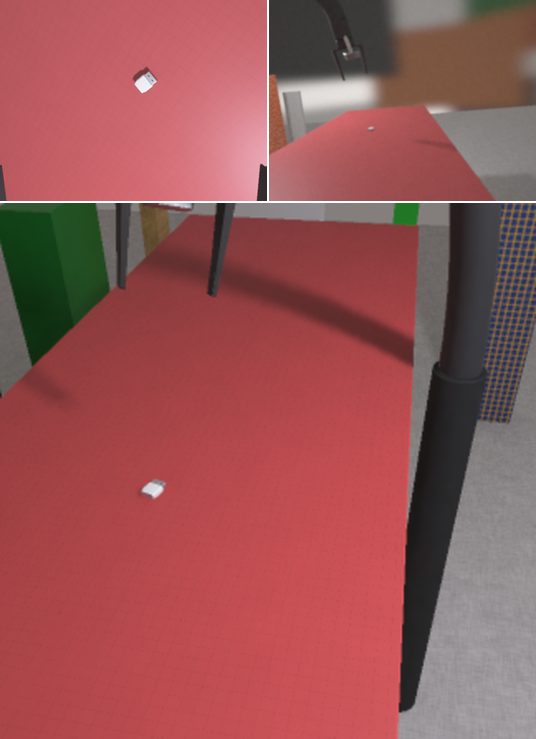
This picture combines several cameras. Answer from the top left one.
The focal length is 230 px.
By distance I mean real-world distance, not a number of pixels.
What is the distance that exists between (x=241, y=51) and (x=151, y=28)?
12.6cm

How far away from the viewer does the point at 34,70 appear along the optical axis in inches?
15.61

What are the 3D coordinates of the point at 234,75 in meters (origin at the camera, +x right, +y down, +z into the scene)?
(0.140, -0.034, 0.309)

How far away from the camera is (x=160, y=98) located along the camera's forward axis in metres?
0.35

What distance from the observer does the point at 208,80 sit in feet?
1.05

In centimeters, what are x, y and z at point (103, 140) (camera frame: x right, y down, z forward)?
(-5.2, 7.0, 40.2)

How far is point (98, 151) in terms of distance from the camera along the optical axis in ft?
1.35

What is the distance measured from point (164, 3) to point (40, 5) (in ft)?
0.64

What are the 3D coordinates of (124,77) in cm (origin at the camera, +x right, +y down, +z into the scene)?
(-1.4, -3.6, 35.5)

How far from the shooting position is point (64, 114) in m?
0.41

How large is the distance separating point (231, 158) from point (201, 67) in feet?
0.49

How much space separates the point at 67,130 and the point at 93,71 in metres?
0.13

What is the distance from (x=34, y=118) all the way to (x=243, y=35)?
374 mm

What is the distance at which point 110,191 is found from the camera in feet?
1.42

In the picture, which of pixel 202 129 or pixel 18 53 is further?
pixel 18 53

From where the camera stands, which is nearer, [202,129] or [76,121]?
[202,129]

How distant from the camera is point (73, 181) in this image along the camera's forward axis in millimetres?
451

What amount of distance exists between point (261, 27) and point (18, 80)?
0.40m

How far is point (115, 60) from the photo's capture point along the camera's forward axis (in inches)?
13.80

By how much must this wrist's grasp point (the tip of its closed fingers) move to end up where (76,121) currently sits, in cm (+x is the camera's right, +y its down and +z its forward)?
(-10.0, 0.4, 31.6)

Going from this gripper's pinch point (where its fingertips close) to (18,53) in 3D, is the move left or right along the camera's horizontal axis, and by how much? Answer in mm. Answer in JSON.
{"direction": "left", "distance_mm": 196}

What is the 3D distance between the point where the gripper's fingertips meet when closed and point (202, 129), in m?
0.28

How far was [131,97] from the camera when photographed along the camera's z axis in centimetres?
36.2
